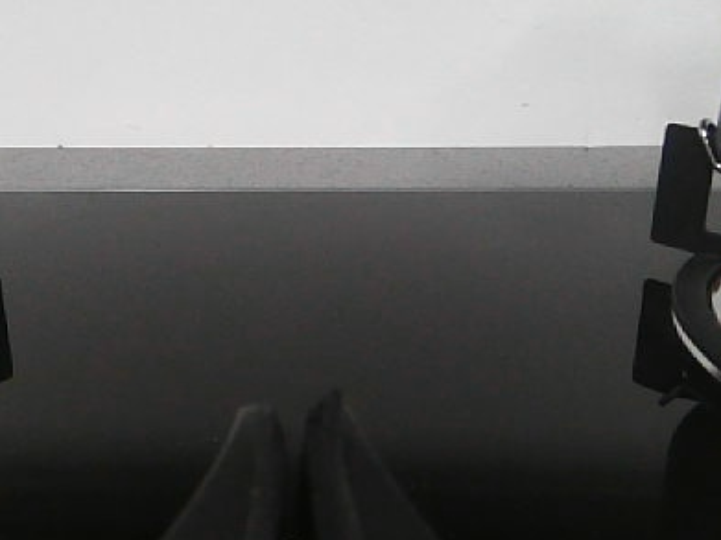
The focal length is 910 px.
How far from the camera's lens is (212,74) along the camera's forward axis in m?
0.538

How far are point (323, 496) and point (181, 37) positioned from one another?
18.65 inches

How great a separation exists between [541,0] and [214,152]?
21.2 cm

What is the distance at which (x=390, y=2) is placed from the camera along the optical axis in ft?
1.722

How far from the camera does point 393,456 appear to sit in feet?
0.917

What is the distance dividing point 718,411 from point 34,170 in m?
0.383

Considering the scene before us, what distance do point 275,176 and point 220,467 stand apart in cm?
42.2

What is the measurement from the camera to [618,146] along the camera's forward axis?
0.561 meters

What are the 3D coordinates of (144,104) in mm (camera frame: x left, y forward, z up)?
(132, 544, 101)

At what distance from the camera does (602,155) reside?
1.778ft

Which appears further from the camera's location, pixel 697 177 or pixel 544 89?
pixel 544 89

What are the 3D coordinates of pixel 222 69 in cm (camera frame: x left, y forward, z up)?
(8.3, 53.6, 12.1)

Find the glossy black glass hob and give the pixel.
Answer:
(312,308)

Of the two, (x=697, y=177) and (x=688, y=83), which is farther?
(x=688, y=83)

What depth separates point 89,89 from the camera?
538mm

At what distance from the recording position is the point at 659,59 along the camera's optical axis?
1.794 feet

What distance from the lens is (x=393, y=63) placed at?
0.540 m
